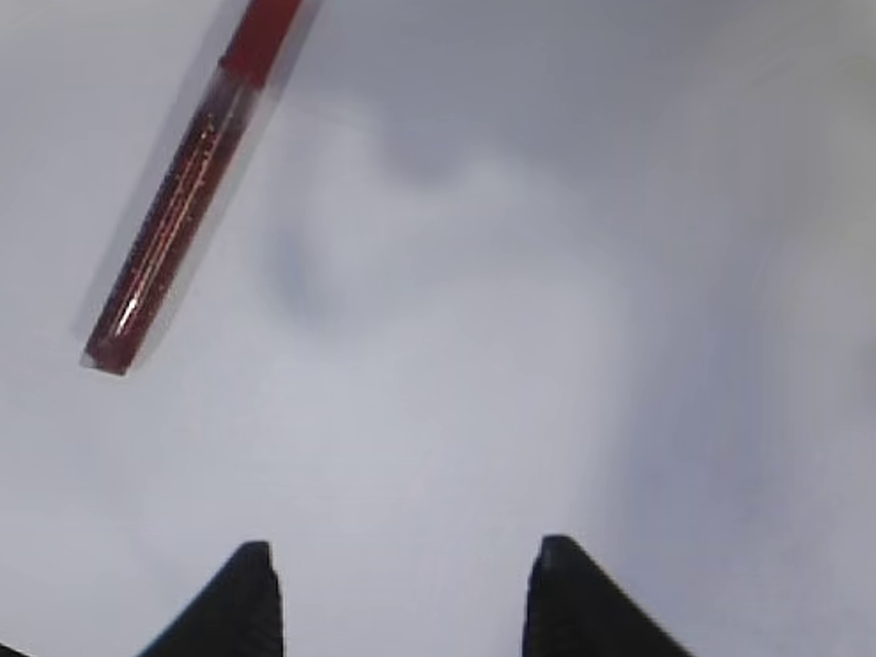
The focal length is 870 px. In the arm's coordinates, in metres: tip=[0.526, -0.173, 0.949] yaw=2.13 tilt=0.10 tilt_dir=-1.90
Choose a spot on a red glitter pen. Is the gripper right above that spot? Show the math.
Red glitter pen: pixel (216, 130)
Spot straight below the gripper: (421, 291)
Gap right in the picture ≈ -0.058 m
Gap up in the picture ≈ 0.047 m
Picture right, in the arm's axes = (cos(yaw), sin(yaw)) = (cos(2.13), sin(2.13)) = (-0.531, 0.848)
Picture up, in the arm's axes = (-sin(yaw), cos(yaw)) = (-0.848, -0.531)
Move = gap right × picture right + gap up × picture up = -0.058 × (-0.531, 0.848) + 0.047 × (-0.848, -0.531) = (-0.009, -0.074) m
New position = tip + move = (0.526, -0.173) + (-0.009, -0.074) = (0.517, -0.247) m
Length of the move = √((-0.009)² + (-0.074)²) = 0.075 m
Lined up (within 0.02 m)? 0.075 ≥ 0.02, so no
